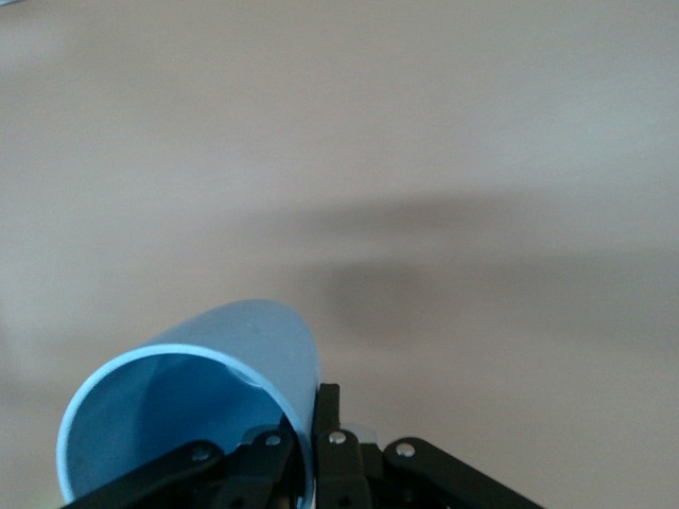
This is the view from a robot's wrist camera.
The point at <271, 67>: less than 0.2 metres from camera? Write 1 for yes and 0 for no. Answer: 0
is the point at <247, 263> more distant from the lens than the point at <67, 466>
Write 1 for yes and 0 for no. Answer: 1
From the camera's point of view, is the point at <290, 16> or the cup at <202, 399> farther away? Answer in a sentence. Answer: The point at <290, 16> is further.
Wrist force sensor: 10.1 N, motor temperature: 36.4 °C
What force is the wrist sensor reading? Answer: The wrist force sensor reads 10.1 N.
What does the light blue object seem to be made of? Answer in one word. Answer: Plastic
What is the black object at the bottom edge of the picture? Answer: It is the robot's gripper, with two black fingers fastened by screws.
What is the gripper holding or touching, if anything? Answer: The gripper is holding a light blue cup by its wall.
